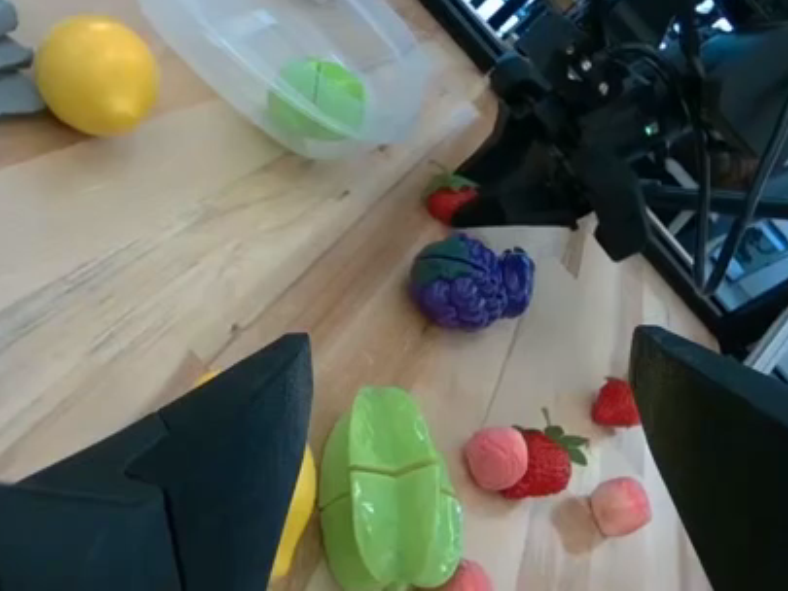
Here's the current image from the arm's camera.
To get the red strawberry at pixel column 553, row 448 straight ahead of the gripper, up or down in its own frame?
down

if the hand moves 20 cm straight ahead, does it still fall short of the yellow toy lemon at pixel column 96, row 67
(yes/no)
no

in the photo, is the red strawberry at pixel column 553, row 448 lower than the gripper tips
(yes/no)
yes

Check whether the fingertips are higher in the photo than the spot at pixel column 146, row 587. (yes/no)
yes

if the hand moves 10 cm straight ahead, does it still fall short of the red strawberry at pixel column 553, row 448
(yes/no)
yes

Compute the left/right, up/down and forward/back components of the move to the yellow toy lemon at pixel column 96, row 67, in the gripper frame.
left by 126 mm, up by 39 mm, forward by 142 mm

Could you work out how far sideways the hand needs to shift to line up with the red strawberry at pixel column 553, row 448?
right by 60 mm

